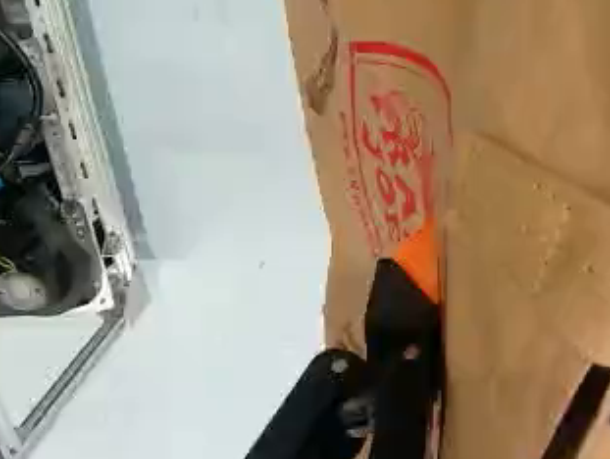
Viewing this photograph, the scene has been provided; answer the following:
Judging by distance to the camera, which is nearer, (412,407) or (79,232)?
(412,407)

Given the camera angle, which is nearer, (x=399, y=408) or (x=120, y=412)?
(x=399, y=408)

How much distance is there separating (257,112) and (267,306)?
317 mm

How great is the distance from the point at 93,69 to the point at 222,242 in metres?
0.287

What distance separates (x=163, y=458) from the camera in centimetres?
99.4

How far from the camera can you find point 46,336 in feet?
2.775

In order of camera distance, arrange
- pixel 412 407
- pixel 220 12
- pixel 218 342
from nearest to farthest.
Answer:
1. pixel 412 407
2. pixel 220 12
3. pixel 218 342

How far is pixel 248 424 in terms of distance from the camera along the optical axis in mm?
934

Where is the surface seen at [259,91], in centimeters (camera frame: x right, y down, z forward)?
(-5.9, -18.7, 65.5)

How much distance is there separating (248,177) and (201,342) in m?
0.304

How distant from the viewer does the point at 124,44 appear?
2.163ft

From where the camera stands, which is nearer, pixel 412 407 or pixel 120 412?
pixel 412 407

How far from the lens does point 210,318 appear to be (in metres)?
0.841

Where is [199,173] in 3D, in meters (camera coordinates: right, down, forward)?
(-0.143, -0.083, 0.727)

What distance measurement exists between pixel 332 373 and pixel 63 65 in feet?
1.966

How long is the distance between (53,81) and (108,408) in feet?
1.904

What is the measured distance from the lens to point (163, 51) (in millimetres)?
655

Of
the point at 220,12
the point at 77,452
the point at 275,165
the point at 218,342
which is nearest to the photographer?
the point at 220,12

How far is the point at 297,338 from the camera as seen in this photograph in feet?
2.742

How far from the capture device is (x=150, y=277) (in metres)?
0.820

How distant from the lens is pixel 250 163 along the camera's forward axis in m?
0.707

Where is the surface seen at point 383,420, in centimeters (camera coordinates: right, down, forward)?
(1.8, 4.4, 11.3)

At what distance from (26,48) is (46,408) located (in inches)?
15.03
